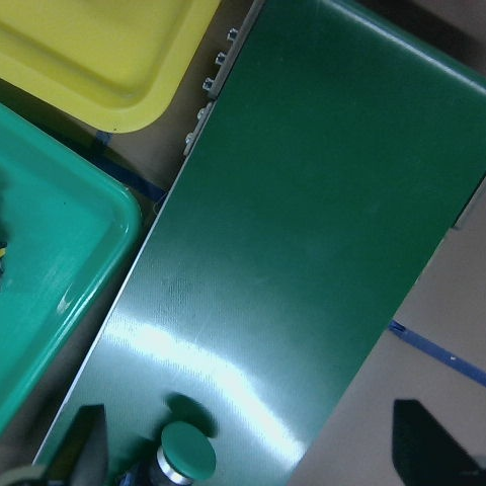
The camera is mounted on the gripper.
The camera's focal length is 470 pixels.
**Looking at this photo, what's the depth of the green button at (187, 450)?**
Approximately 282 mm.

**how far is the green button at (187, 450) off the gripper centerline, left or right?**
About 26 mm to the left, I think.

